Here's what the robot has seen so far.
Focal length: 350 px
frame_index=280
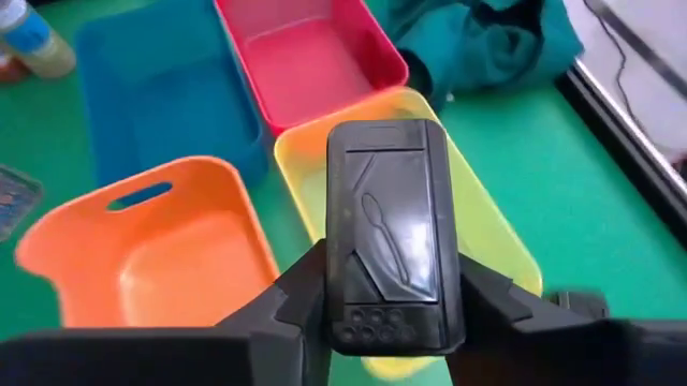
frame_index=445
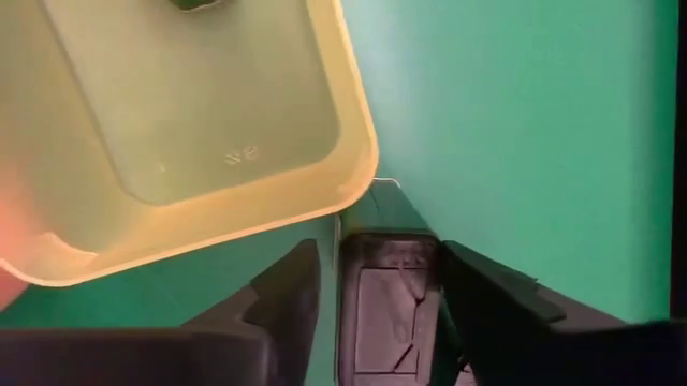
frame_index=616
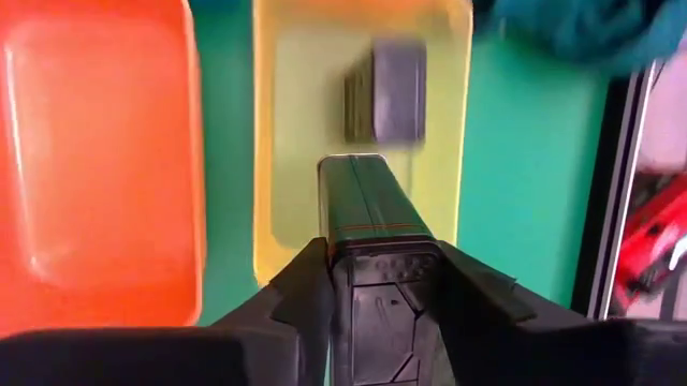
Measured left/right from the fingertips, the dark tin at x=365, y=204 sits 0.5 centimetres to the left.
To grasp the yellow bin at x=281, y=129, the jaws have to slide left.
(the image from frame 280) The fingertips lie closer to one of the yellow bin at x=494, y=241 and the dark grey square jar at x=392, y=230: the dark grey square jar.
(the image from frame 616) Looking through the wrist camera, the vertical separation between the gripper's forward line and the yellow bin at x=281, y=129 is 1.1 centimetres up.
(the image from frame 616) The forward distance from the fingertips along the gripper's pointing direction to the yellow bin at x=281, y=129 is 16.0 centimetres.
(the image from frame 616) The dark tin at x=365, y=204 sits 10.4 centimetres from the camera.
